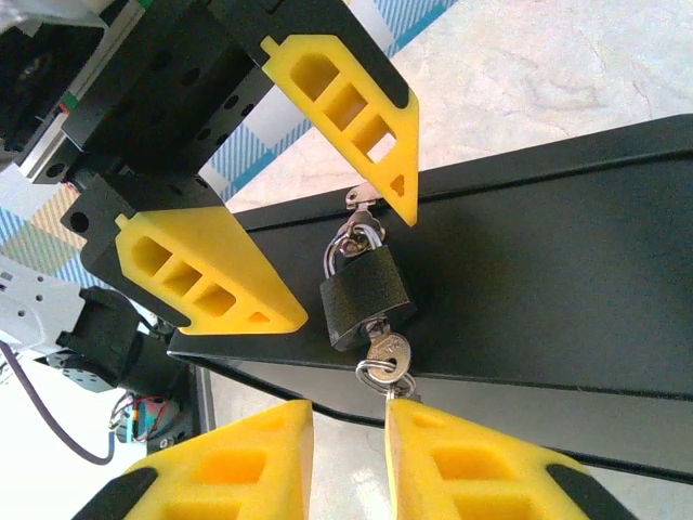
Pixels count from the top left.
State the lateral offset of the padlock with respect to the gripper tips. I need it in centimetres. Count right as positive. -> 0.5
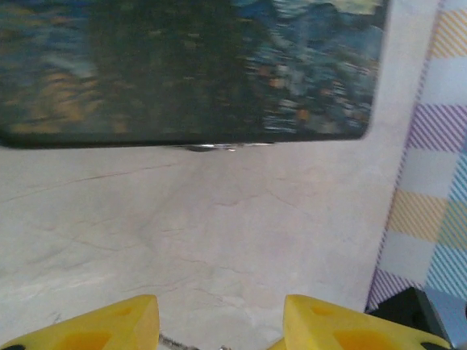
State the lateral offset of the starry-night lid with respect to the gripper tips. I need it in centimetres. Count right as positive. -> -4.1
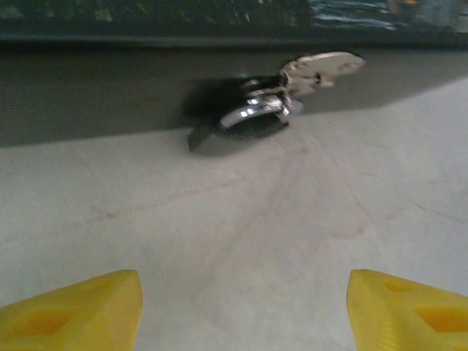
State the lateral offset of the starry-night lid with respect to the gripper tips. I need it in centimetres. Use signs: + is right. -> 2.9
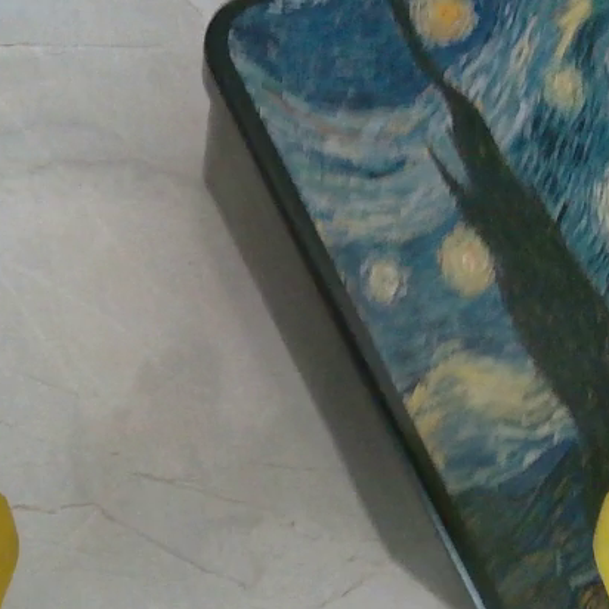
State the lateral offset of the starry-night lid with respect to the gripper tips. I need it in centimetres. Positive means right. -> 5.3
